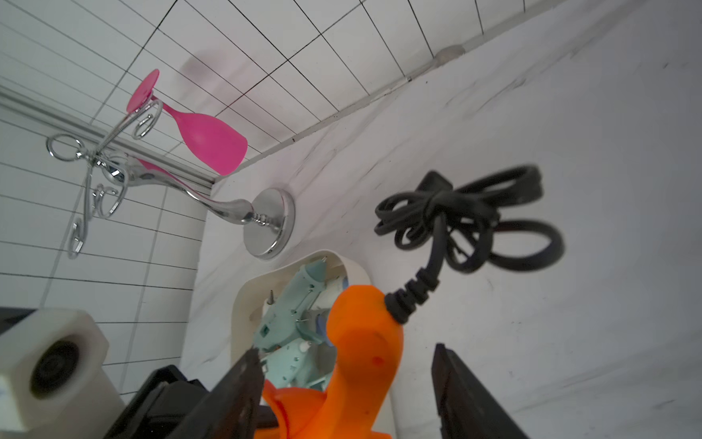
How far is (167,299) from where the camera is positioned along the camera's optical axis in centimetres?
68.4

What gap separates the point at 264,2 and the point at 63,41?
0.352 m

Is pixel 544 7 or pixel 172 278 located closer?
pixel 544 7

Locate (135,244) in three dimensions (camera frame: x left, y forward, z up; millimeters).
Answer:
(524, 648, -55)

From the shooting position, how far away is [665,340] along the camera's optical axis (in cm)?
23.1

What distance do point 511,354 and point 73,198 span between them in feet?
2.807

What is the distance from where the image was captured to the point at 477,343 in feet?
1.015

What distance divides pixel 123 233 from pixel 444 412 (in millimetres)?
790

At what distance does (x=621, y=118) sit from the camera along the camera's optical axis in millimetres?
285

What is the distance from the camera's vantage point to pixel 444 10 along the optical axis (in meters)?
0.387

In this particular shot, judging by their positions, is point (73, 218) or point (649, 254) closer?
point (649, 254)

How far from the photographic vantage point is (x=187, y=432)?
0.061 metres

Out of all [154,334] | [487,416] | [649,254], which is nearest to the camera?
[487,416]

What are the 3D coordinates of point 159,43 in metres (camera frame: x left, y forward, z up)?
(0.320, 0.436, 0.274)

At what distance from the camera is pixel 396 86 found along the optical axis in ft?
1.608

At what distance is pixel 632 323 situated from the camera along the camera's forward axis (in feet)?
0.800

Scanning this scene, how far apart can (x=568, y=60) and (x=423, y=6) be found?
8.01 inches

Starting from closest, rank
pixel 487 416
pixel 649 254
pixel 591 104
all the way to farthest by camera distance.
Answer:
pixel 487 416 → pixel 649 254 → pixel 591 104

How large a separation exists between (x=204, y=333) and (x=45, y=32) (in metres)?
0.588

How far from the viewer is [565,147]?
30.9 cm

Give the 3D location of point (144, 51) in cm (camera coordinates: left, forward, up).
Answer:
(35.6, 45.0, 27.1)

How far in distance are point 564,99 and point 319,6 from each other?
352mm

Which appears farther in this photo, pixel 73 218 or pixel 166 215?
pixel 166 215
